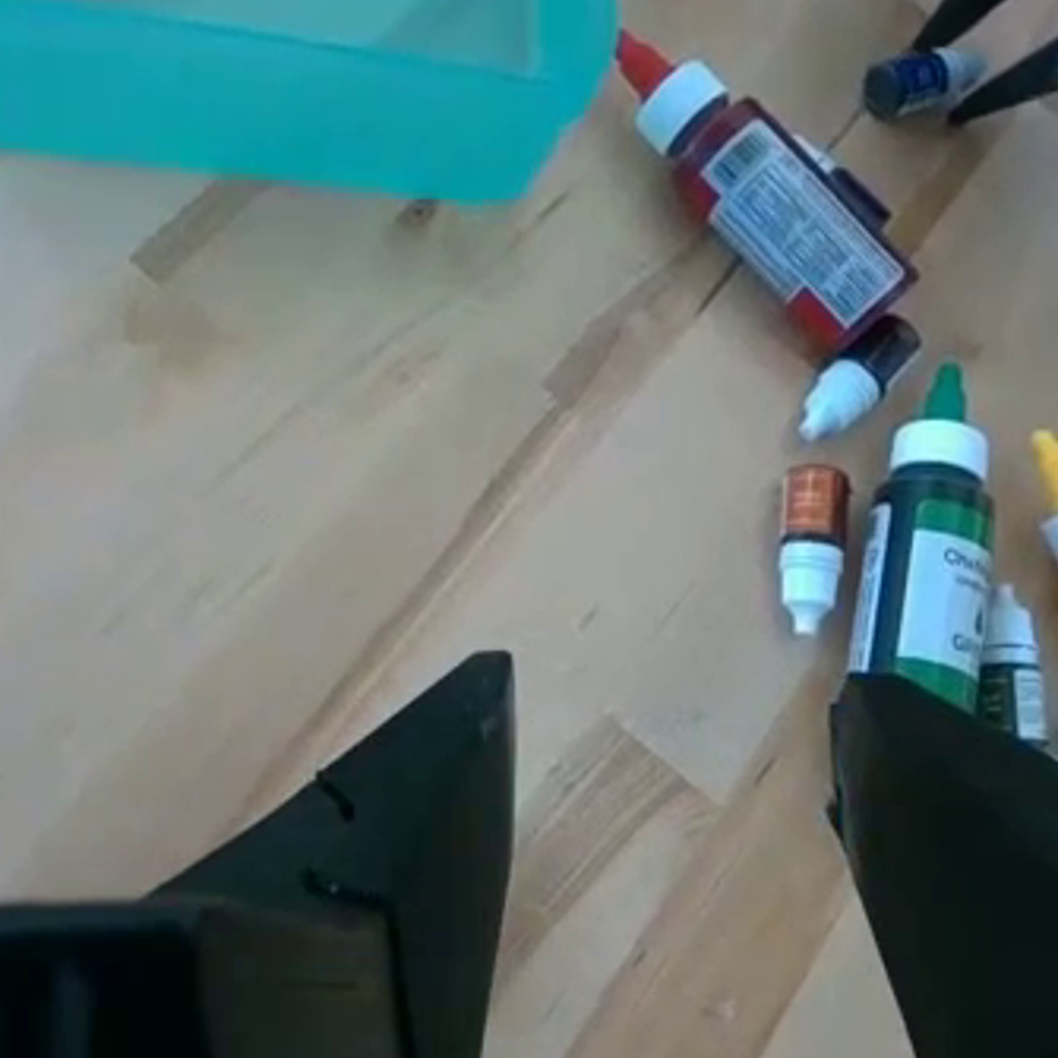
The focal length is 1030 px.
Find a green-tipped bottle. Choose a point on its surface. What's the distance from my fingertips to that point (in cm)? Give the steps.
Where the fingertips would meet: at (687, 703), depth: about 11.0 cm
Green-tipped bottle: at (923, 589), depth: about 27.3 cm
Ahead = object depth - fingertip depth = 27.3 - 11.0 = 16.3 cm
Right of the fingertips: about 7.8 cm
Down from the fingertips: about -0.2 cm
Distance = sqrt(ahead^2 + right^2 + down^2) = sqrt(16.3^2 + 7.8^2 + (-0.2)^2) = 18.1 cm
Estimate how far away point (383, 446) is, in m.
0.282
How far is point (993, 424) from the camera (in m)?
0.334
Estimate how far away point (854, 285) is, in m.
0.298
